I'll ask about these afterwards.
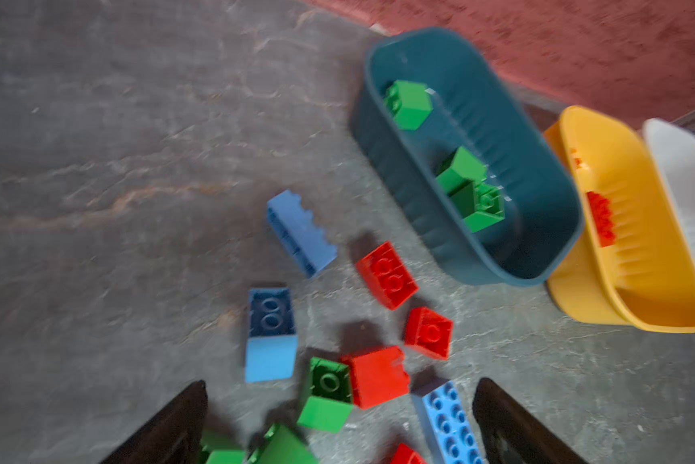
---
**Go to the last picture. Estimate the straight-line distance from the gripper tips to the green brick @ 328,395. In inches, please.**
4.3 inches

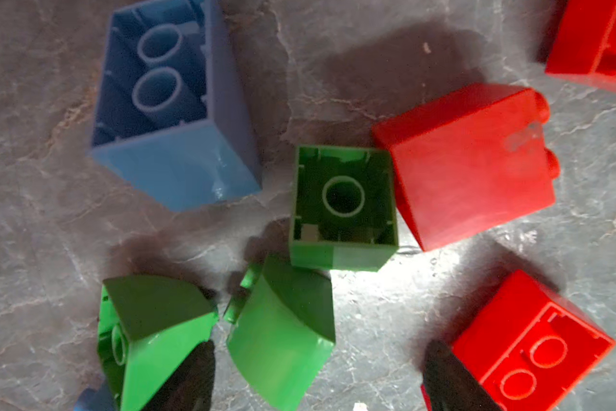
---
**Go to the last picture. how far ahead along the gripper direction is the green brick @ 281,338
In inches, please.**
0.4 inches

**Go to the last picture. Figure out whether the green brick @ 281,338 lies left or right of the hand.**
Left

